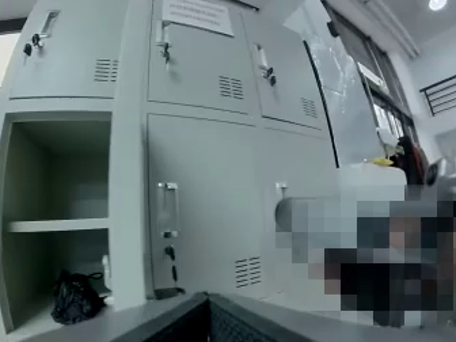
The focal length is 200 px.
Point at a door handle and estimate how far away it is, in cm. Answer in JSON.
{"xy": [170, 231], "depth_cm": 38.3}
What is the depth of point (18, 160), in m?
0.367
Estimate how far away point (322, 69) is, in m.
0.732
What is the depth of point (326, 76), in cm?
73.3
